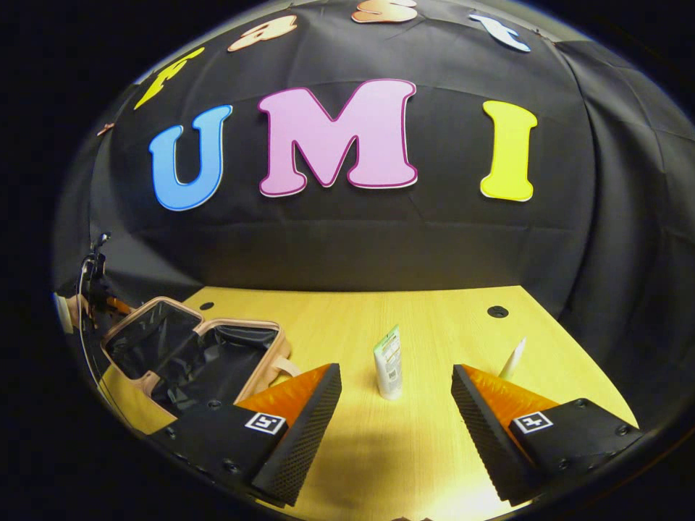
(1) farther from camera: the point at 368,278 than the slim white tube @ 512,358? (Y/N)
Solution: Y
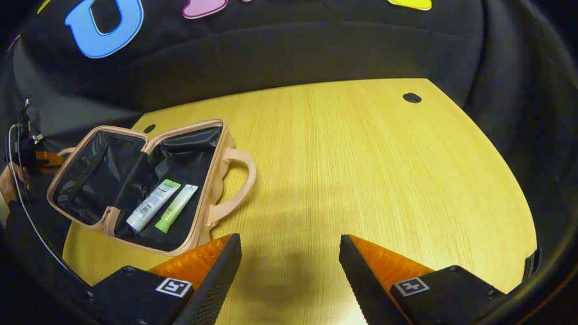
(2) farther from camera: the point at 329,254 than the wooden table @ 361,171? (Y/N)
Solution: N
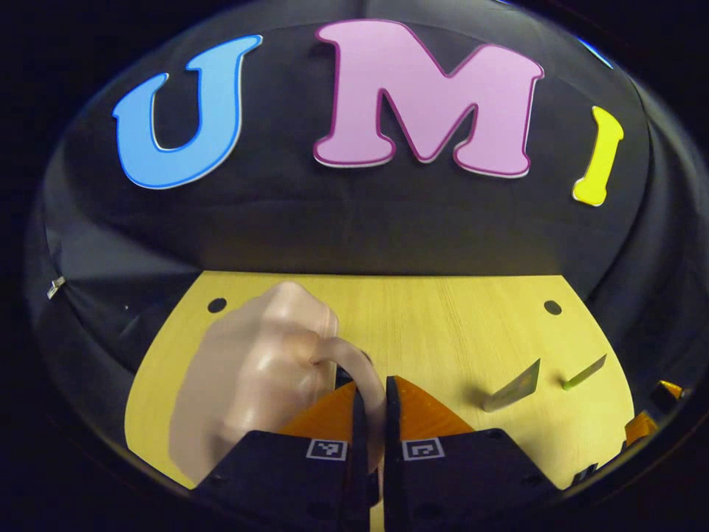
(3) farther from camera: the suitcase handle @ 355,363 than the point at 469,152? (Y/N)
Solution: N
